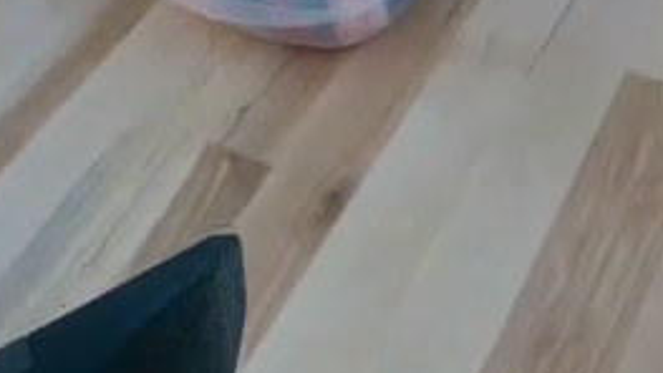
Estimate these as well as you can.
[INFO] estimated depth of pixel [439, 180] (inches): 14.6
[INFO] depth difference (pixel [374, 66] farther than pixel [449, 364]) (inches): 3.7
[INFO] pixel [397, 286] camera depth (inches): 13.6
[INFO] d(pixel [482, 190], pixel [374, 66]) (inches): 3.7
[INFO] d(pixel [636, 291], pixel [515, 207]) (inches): 2.5
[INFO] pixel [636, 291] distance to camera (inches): 12.6
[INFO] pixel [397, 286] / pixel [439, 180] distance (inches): 2.2
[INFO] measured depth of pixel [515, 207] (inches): 13.9
